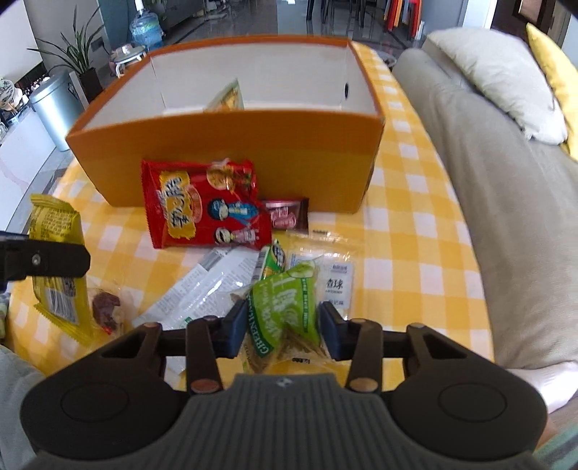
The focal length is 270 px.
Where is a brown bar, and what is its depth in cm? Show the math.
Location: (289, 213)
Endpoints: (285, 200), (285, 230)
Apparent span = 230 - 200 = 30 px
Actual span: about 2.8 cm
Depth = focal length * actual span / apparent span = 270 * 2.8 / 30 = 25.2 cm
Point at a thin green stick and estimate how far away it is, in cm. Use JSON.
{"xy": [272, 260], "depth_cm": 21.5}
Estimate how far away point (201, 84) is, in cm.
34.9
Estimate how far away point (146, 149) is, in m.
0.205
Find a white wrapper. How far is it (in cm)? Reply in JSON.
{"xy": [202, 289], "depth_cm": 22.1}
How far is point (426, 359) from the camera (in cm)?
6.4
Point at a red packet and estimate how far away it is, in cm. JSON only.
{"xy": [205, 209], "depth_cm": 22.2}
